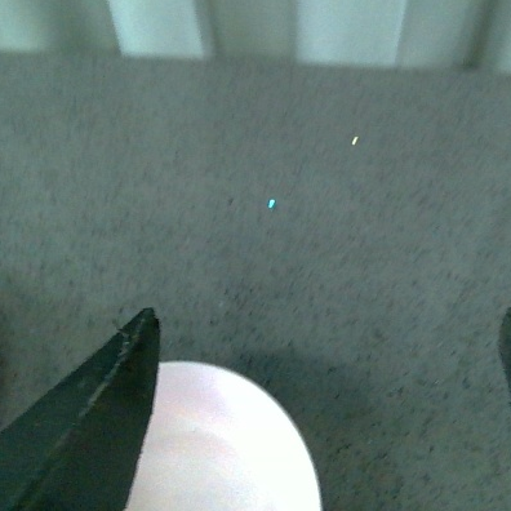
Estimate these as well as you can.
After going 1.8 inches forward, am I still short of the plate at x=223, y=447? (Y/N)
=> Y
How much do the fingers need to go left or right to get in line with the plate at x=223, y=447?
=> left: 3.9 centimetres
